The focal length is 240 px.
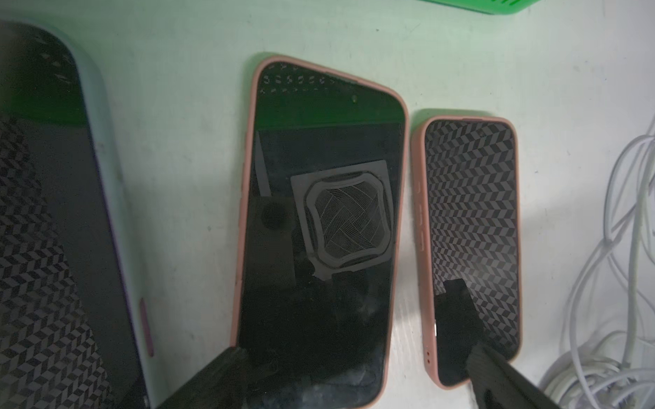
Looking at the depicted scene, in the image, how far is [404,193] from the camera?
13.6cm

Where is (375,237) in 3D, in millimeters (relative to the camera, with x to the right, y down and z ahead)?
(25, 17, 122)

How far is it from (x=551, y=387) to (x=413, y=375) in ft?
0.479

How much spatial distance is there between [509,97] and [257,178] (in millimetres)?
184

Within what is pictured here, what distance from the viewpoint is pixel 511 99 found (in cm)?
16.8

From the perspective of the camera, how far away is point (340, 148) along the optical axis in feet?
0.376

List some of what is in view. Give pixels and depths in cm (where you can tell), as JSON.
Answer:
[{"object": "pink phone", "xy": [320, 228], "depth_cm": 11.2}, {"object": "pale phone", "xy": [43, 213]}]

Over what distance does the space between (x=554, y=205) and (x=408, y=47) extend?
0.169 metres

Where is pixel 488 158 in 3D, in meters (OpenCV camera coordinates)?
(0.100, -0.026, 0.144)

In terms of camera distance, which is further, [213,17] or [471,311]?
[471,311]

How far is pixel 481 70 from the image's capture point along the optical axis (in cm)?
15.7

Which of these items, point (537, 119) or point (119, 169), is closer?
point (119, 169)

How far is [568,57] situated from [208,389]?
31.2 cm

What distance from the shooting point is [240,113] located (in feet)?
0.348

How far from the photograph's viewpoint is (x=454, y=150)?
13.6cm

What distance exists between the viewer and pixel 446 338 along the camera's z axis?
5.40 inches

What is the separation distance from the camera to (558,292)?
19.0 cm

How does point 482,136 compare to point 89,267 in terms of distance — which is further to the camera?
point 482,136
